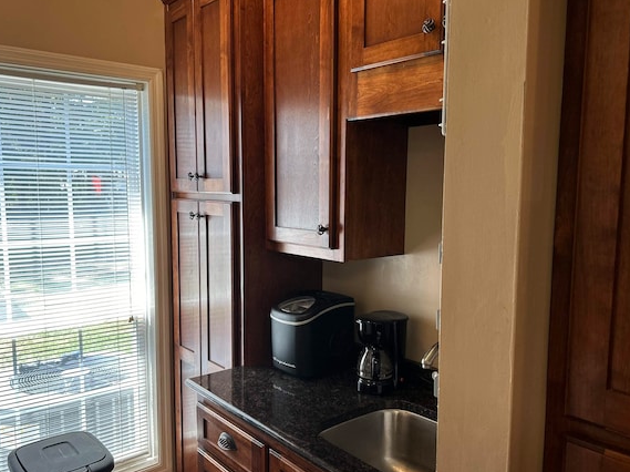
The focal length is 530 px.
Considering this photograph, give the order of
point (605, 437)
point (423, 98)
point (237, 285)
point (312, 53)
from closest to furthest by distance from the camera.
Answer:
point (605, 437) < point (423, 98) < point (312, 53) < point (237, 285)

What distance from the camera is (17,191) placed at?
2.19m

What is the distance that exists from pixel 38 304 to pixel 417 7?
1.93 metres

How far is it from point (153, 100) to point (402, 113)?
4.59ft

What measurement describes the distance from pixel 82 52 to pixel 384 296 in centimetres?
164

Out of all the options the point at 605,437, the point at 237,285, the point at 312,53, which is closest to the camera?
the point at 605,437

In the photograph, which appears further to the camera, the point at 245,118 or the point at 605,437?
the point at 245,118

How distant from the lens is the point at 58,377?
2.34 m

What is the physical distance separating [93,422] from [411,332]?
1567 mm

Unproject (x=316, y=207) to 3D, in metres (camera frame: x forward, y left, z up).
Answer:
(1.84, 0.00, 0.10)

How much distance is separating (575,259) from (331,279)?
1529mm

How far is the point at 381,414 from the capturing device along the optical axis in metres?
1.77

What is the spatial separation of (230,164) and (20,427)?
1471 mm

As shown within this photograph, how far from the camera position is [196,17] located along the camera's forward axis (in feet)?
7.28

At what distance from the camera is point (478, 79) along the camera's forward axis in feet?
2.90

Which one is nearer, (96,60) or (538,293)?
(538,293)

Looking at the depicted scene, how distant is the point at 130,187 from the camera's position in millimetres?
2481

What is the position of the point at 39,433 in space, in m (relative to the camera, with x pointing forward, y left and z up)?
(2.30, 1.22, -0.88)

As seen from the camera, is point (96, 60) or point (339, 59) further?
point (96, 60)

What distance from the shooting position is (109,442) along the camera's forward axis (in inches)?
98.5

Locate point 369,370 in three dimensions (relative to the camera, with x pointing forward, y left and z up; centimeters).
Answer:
(187, -19, -48)

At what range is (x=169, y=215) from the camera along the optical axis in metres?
2.54

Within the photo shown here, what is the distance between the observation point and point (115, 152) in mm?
2438
